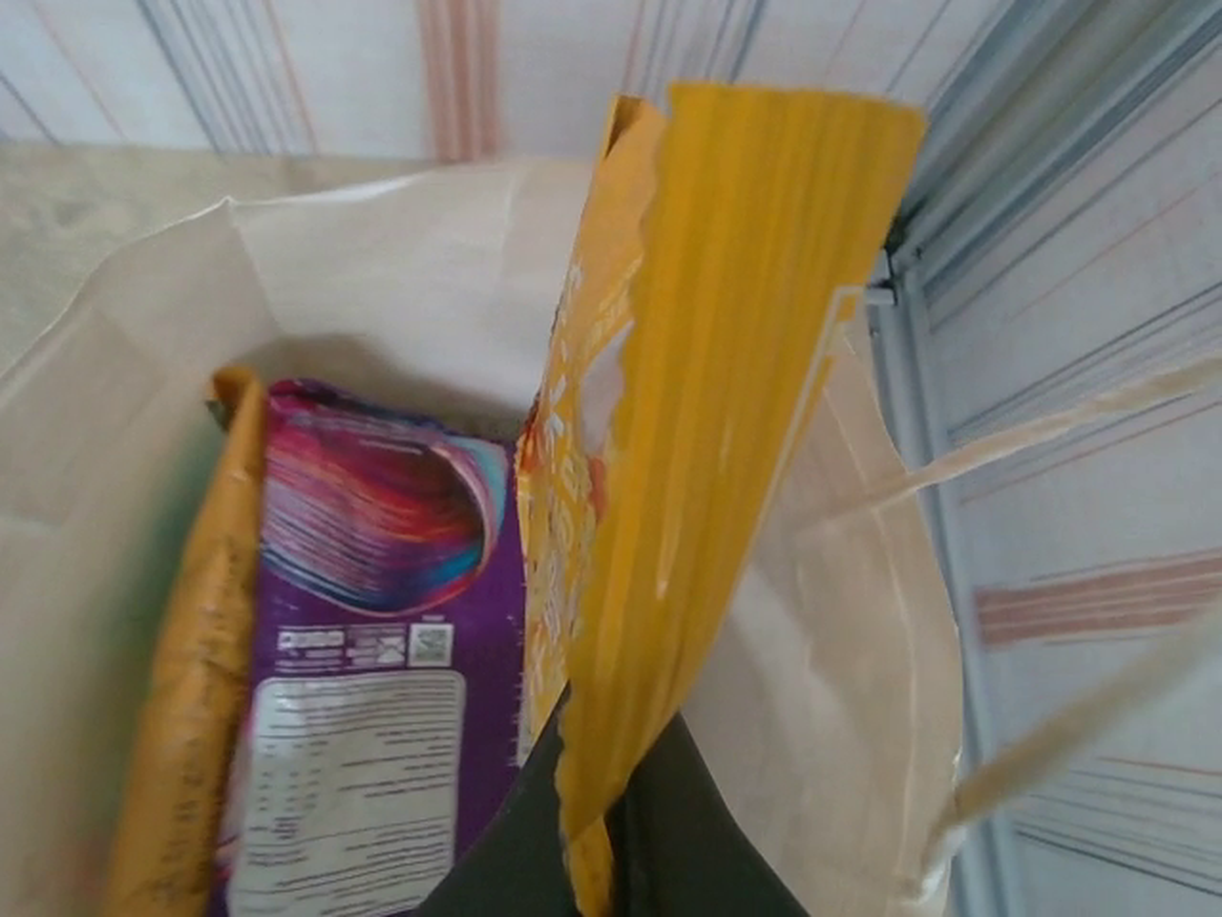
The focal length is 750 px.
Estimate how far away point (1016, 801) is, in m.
0.415
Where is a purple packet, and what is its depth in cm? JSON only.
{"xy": [375, 763], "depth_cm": 19.1}
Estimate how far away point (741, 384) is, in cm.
6.8
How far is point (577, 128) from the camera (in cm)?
42.5
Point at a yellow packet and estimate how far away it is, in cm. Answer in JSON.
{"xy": [159, 877], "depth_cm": 17.1}
